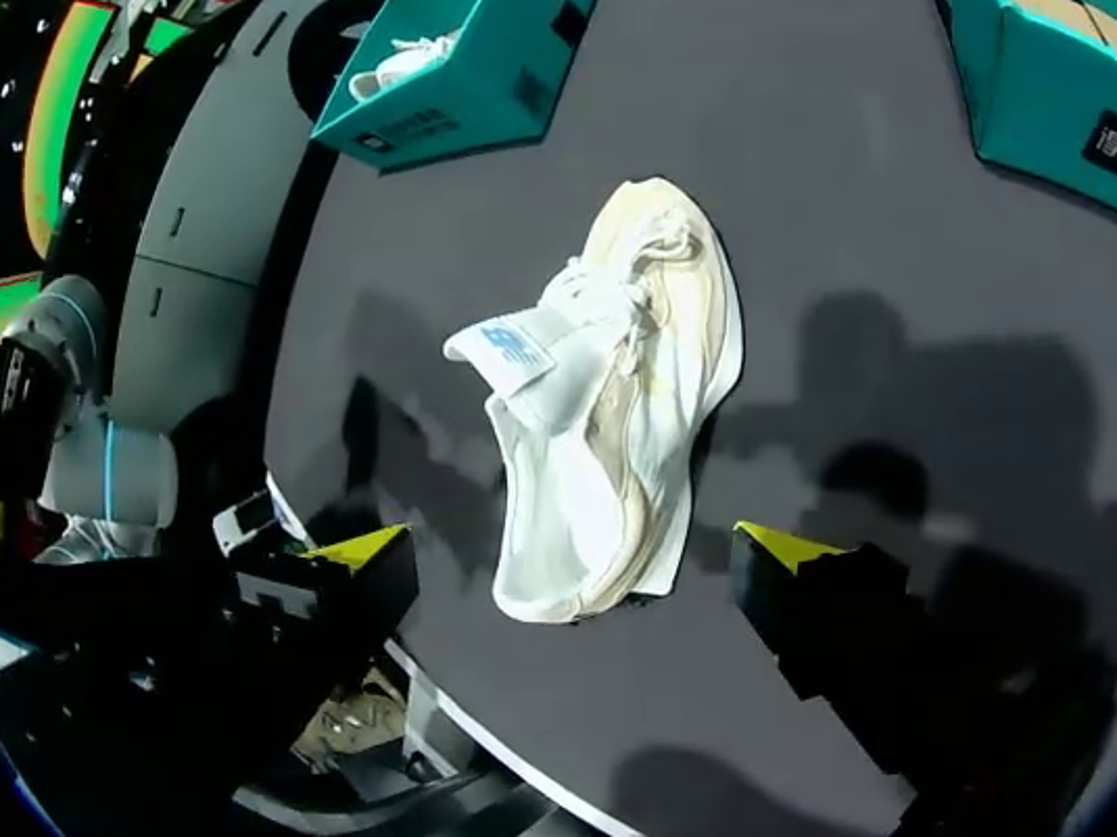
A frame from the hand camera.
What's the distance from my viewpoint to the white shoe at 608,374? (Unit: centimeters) 21.4 centimetres
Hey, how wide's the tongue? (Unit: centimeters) 5.5 centimetres
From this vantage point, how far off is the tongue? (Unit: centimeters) 18.9 centimetres
